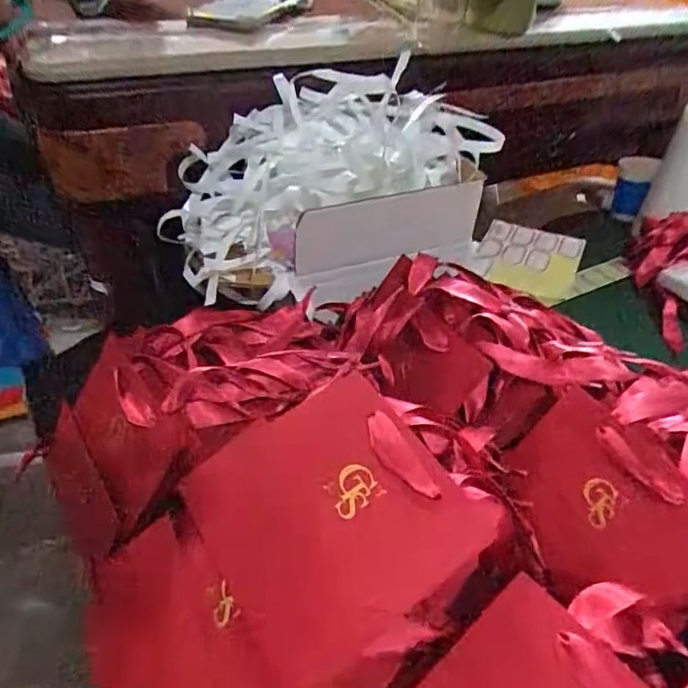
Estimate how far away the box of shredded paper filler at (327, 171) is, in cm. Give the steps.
Opposite edges: (186, 280), (443, 95)
Actual span ≈ 30.9 cm
Apparent span = √((443 − 186)² + (280 − 95)²) = 317 px
Focal length ≈ 530 px
Depth = focal length × actual span ÷ apparent span = 530 × 30.9 ÷ 317 = 51.7 cm
